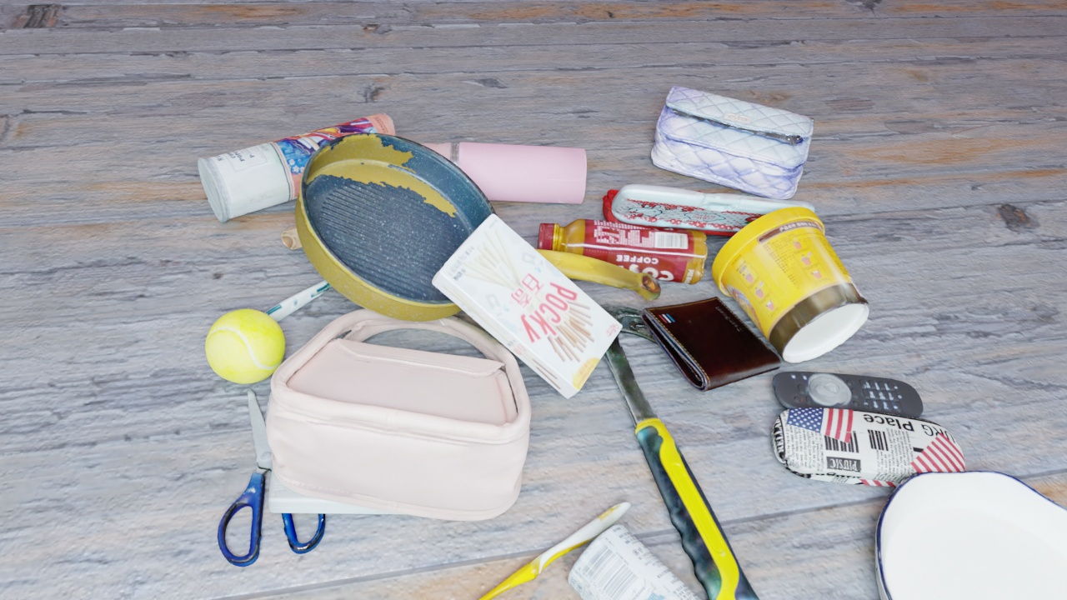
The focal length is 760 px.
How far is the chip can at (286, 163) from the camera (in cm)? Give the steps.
Opposite edges: (201, 183), (394, 133)
Actual span across the line of sight ~ 22.5 cm
Apparent span = sqrt((394 - 201)**2 + (183 - 133)**2) = 199 px
Distance = focal length * actual span / apparent span = 760 * 22.5 / 199 = 85.9 cm
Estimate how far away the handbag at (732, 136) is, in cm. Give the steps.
Opposite edges: (657, 122), (807, 159)
Actual span across the line of sight ~ 19.7 cm
Apparent span = sqrt((807 - 657)**2 + (159 - 122)**2) = 154 px
Distance = focal length * actual span / apparent span = 760 * 19.7 / 154 = 97.2 cm
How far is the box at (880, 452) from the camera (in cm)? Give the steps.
Opposite edges: (772, 439), (965, 462)
Actual span across the line of sight ~ 16.8 cm
Apparent span = sqrt((965 - 772)**2 + (462 - 439)**2) = 194 px
Distance = focal length * actual span / apparent span = 760 * 16.8 / 194 = 65.8 cm
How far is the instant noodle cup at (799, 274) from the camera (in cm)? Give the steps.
Opposite edges: (751, 221), (825, 353)
Actual span across the line of sight ~ 14.8 cm
Apparent span = sqrt((825 - 751)**2 + (353 - 221)**2) = 151 px
Distance = focal length * actual span / apparent span = 760 * 14.8 / 151 = 74.5 cm
